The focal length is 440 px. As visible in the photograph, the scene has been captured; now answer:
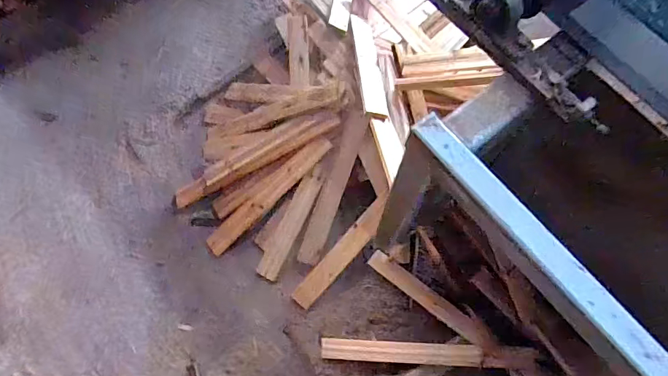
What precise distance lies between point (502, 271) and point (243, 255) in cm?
73.8

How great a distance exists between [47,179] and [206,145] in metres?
0.53

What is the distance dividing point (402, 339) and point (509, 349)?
0.933 ft

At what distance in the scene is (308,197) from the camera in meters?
1.30

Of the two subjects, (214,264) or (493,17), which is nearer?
(493,17)

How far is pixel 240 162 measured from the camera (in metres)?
1.32

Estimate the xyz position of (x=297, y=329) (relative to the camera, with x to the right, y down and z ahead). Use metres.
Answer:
(-0.106, 0.407, 1.255)

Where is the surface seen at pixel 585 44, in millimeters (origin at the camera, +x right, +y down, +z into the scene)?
(360, -205, 623)

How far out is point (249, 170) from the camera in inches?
51.97

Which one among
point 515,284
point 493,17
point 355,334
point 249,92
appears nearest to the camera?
point 493,17

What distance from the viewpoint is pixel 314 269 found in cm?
128.7

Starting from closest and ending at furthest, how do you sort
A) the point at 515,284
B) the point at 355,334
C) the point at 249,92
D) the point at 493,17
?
1. the point at 493,17
2. the point at 515,284
3. the point at 355,334
4. the point at 249,92

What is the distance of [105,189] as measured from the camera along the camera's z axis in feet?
4.56

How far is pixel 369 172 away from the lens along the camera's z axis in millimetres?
1264

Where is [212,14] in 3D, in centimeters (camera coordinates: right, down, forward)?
(-44.2, -63.1, 158.5)

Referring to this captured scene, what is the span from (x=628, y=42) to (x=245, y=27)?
1284 millimetres

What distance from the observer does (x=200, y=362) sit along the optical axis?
3.989ft

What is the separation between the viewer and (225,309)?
1267 mm

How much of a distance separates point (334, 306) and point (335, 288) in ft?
0.17

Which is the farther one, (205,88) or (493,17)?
(205,88)

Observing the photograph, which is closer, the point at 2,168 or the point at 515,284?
the point at 515,284

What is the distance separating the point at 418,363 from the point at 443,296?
0.20m

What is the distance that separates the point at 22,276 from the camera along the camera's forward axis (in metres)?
1.32
